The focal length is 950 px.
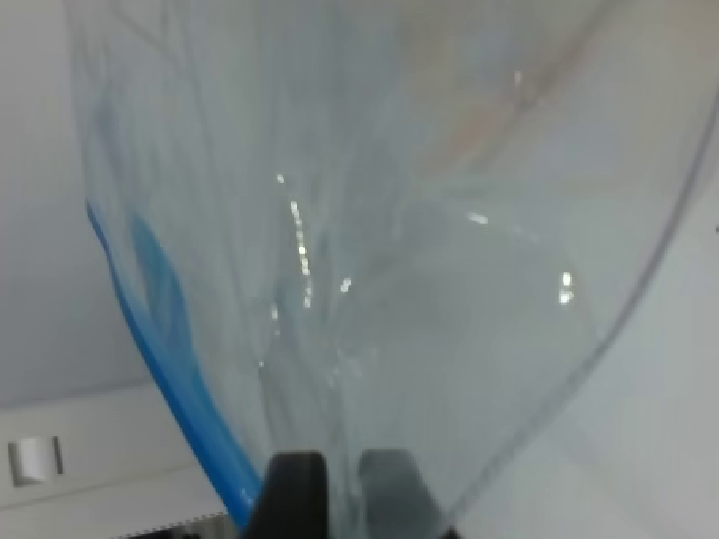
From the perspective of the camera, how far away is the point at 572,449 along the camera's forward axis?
0.841ft

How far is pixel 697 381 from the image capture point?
0.684ft

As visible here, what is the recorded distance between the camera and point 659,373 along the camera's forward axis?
0.222 metres

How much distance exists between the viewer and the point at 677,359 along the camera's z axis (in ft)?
0.709

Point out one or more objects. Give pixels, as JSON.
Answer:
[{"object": "blue strip", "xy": [177, 383]}]

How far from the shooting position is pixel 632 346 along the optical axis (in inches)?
9.12
